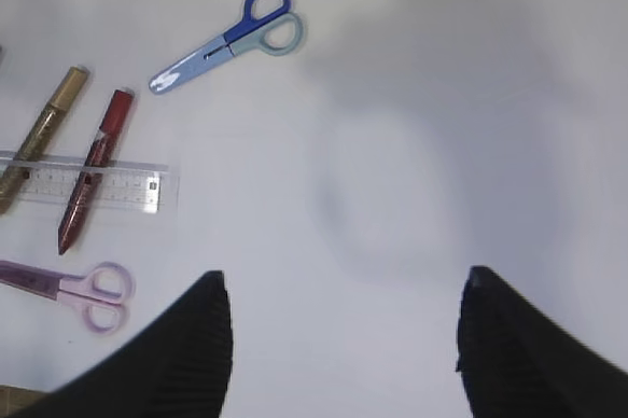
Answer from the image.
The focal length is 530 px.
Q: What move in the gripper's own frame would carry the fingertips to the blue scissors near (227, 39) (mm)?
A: 78 mm left, then 1 mm up, then 296 mm forward.
